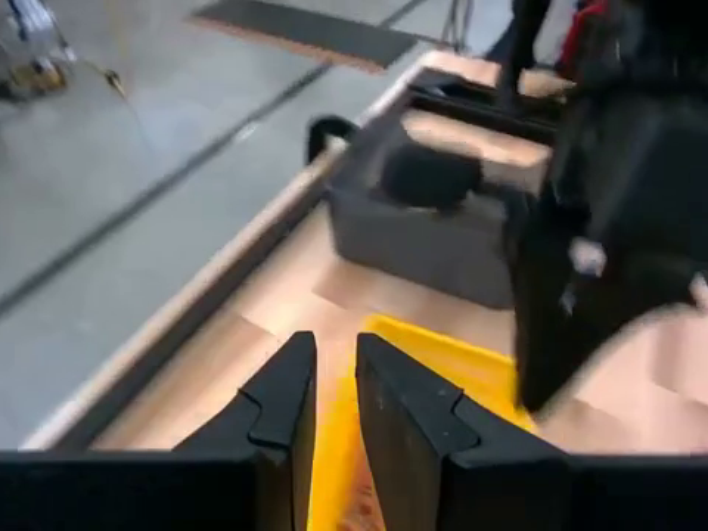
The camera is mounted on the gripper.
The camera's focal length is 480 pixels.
Robot, is the yellow bin @ (x=471, y=366) under 200 mm from your finger tips? Yes or no?
Answer:
no
